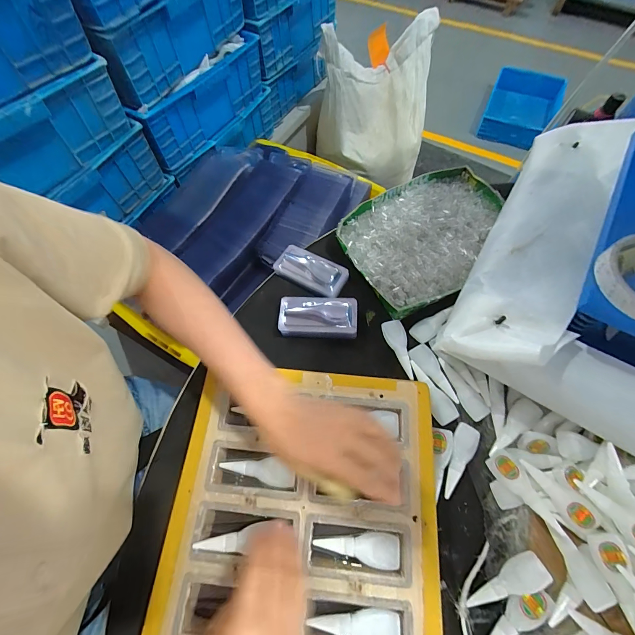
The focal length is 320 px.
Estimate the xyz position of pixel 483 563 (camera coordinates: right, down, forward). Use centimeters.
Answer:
(17.9, 26.5, 34.3)

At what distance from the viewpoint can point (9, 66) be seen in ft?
1.40

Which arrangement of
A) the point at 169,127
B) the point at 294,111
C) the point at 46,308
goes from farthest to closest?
the point at 294,111 > the point at 169,127 > the point at 46,308

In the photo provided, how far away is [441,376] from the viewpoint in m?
0.42

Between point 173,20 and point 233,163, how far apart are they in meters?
0.27

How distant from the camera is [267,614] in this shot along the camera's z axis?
235 millimetres

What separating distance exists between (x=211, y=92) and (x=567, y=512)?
0.96m

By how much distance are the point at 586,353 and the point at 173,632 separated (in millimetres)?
504

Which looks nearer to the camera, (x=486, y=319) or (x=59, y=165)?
(x=486, y=319)

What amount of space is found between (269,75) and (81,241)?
860 mm

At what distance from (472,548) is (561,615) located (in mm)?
87

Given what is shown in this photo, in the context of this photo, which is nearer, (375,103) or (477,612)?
(477,612)

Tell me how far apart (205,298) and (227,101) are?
2.246 feet

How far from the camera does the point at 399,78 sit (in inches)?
45.18

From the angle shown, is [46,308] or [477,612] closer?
[46,308]

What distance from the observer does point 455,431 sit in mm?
393

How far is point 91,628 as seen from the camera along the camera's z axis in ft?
1.26

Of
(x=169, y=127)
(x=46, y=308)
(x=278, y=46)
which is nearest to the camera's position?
(x=46, y=308)

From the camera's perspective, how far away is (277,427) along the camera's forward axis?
30.7cm

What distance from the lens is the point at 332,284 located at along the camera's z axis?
1.581 ft

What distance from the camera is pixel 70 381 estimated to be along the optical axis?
0.768 ft

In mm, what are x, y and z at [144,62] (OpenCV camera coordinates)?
(-314, -463, 577)

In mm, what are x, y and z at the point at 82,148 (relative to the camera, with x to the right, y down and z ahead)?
(-403, -289, 545)
